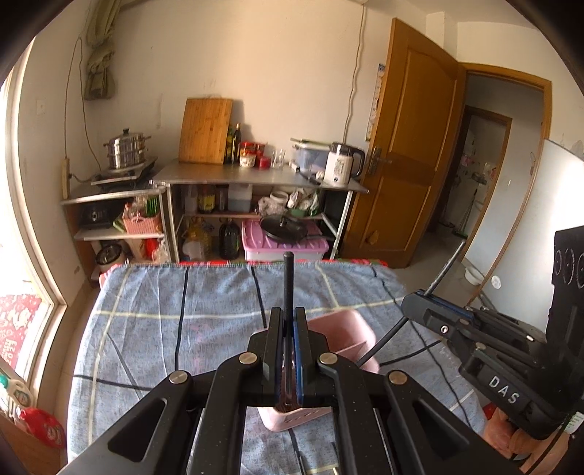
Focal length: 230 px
What's the distance from my viewpoint to the spot at (210, 167)? Roughly is fine.
Answer:
1.2 m
Who is nearer to the camera, the spot at (411, 286) or the spot at (326, 281)?
Answer:
the spot at (326, 281)
From where the camera is, is the spot at (230, 122) the more distant one compared to the spot at (180, 365)? Return a boolean.
Answer:
true
How far does the camera sit from the spot at (301, 156)? Roughly is fine.
Answer:
1.3 m
In this picture, how far from the camera is the spot at (125, 164)? Roughly is fine.
Answer:
0.9 m
From the spot at (301, 156), how far is the spot at (326, 281)? Roughly is fine.
Answer:
1.0 m
